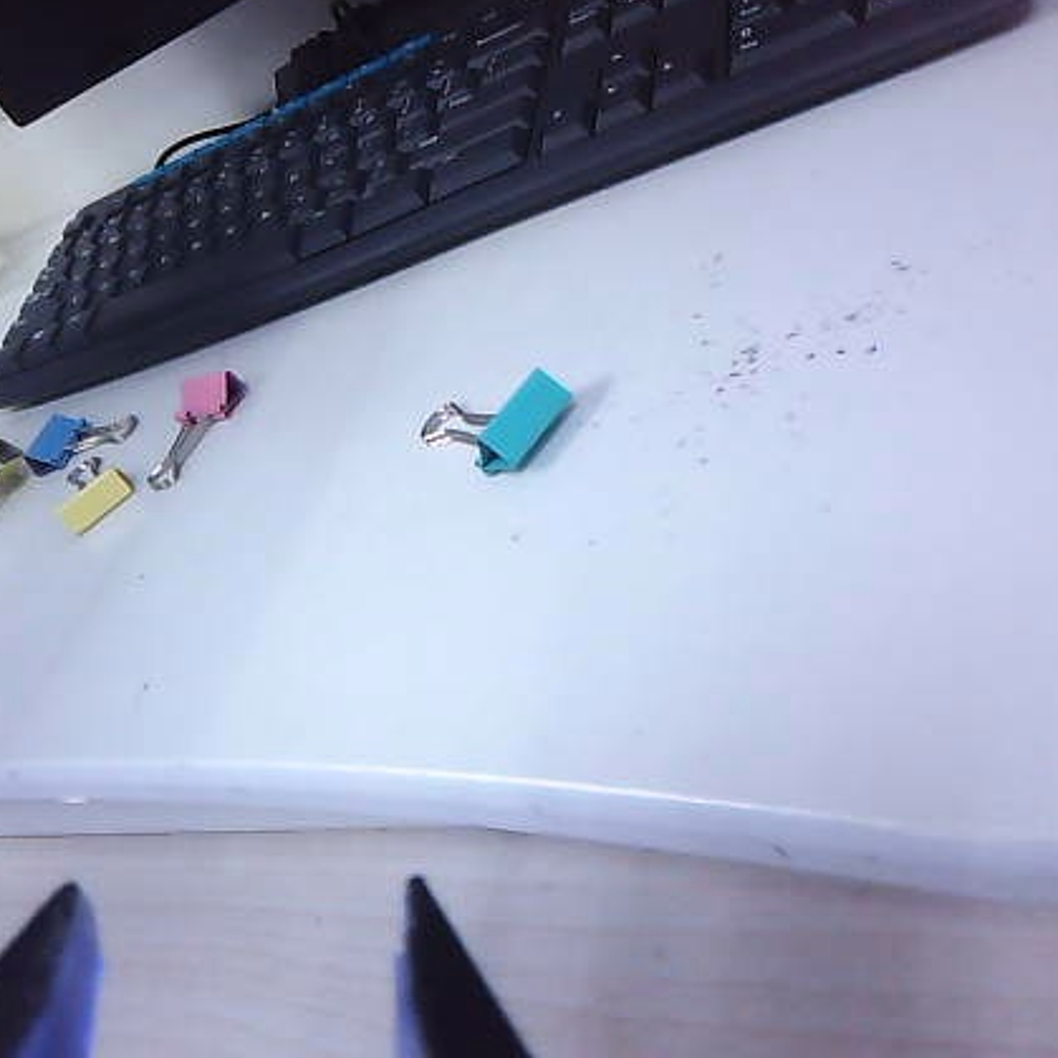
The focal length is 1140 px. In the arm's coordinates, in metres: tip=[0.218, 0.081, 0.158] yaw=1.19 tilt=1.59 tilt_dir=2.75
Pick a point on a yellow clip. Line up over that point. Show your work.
Yellow clip: at (107, 491)
Going straight down, the gripper lands: below the picture
Error right in the picture ≈ -0.143 m
Error up in the picture ≈ 0.276 m
Picture right, in the arm's axes = (cos(yaw), sin(yaw)) = (cos(1.19), sin(1.19)) = (0.372, 0.928)
Picture up, in the arm's axes = (-sin(yaw), cos(yaw)) = (-0.928, 0.372)
Move = error right × picture right + error up × picture up = -0.143 × (0.372, 0.928) + 0.276 × (-0.928, 0.372) = (-0.309, -0.030) m
Goal = tip + move = (0.218, 0.081) + (-0.309, -0.030) = (-0.091, 0.051) m
Distance to move = √((-0.309)² + (-0.030)²) = 0.310 m
Already lined up (within 0.02 m)? 0.310 ≥ 0.02, so no
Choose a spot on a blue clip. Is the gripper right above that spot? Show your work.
Blue clip: at (511, 433)
Going straight down, the gripper lands: below the picture
Error right in the picture ≈ 0.007 m
Error up in the picture ≈ 0.184 m
Picture right, in the arm's axes = (cos(yaw), sin(yaw)) = (cos(1.19), sin(1.19)) = (0.372, 0.928)
Picture up, in the arm's axes = (-sin(yaw), cos(yaw)) = (-0.928, 0.372)
Move = error right × picture right + error up × picture up = 0.007 × (0.372, 0.928) + 0.184 × (-0.928, 0.372) = (-0.168, 0.075) m
Goal = tip + move = (0.218, 0.081) + (-0.168, 0.075) = (0.050, 0.156) m
Distance to move = √((-0.168)² + 0.075²) = 0.184 m
Lined up (within 0.02 m)? 0.184 ≥ 0.02, so no
